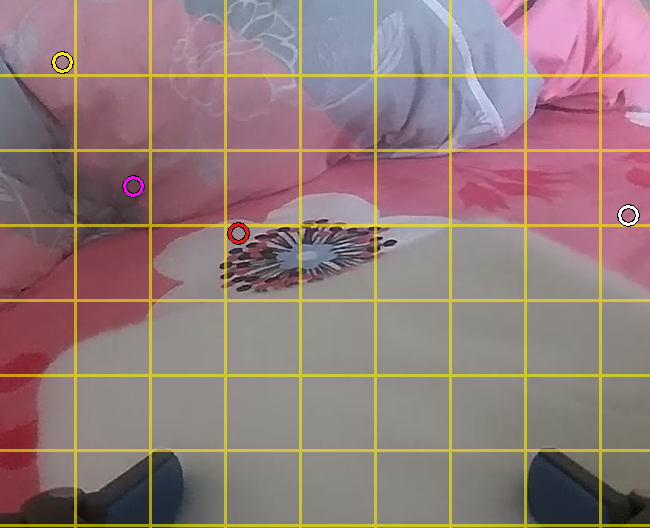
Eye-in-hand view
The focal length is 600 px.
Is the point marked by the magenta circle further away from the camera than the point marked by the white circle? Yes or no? Yes.
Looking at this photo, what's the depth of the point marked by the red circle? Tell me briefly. Maybe 51.7 centimeters.
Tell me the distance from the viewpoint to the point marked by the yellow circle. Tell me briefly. 44.4 centimeters, roughly.
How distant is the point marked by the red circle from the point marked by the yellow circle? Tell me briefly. Around 21.5 centimeters.
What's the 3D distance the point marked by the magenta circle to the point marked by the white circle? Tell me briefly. Best guess: 42.6 centimeters.
